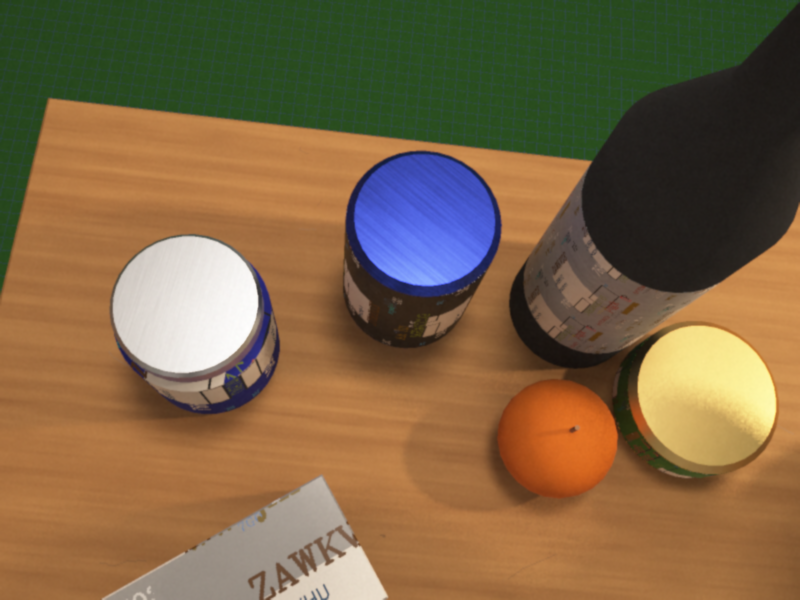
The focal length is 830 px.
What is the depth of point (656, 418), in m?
0.443
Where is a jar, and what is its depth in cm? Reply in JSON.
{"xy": [196, 323], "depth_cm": 37.8}
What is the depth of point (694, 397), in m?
0.448
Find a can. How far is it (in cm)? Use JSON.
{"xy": [695, 400], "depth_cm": 44.8}
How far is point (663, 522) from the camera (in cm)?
46.2
